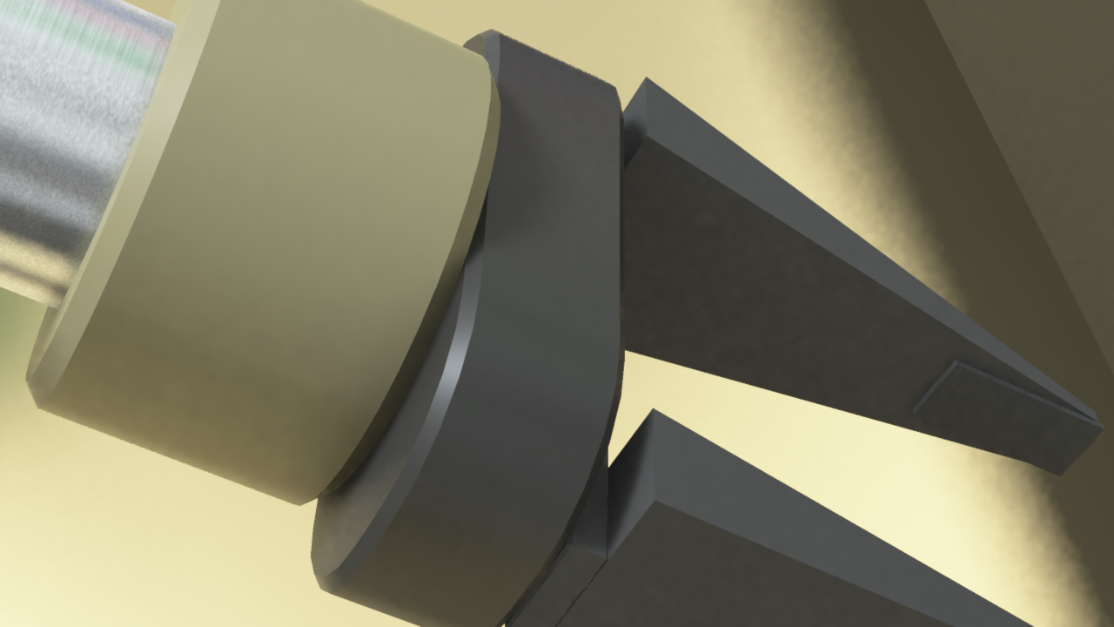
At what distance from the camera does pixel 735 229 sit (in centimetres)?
33.5

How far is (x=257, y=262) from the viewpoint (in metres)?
0.26

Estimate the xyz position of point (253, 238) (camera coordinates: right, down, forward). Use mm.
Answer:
(-39, -10, 260)

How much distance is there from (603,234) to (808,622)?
0.06 m

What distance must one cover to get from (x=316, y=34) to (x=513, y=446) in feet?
0.20

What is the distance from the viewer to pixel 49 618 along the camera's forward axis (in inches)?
17.88

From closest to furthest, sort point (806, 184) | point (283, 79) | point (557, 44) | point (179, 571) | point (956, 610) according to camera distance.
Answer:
1. point (283, 79)
2. point (956, 610)
3. point (179, 571)
4. point (806, 184)
5. point (557, 44)

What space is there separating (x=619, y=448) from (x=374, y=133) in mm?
227

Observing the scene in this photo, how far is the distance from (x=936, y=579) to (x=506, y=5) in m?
0.33

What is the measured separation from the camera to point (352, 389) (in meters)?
0.27

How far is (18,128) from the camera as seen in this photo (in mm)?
265

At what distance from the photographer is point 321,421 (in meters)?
0.27

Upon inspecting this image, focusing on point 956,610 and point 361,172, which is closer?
point 361,172

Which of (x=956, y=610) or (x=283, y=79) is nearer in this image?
(x=283, y=79)

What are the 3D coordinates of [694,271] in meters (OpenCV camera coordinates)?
(0.023, -0.007, 0.341)

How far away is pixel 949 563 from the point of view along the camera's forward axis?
1.518 ft

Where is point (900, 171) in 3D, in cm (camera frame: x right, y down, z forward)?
(9.3, -3.8, 54.2)

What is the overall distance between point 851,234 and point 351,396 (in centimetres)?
11.3

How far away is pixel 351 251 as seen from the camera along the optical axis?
0.26 m

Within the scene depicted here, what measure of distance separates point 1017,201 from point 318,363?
0.31m

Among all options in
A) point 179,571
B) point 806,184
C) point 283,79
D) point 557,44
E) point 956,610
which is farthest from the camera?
point 557,44

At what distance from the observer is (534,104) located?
0.998 ft

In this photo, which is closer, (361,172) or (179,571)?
(361,172)
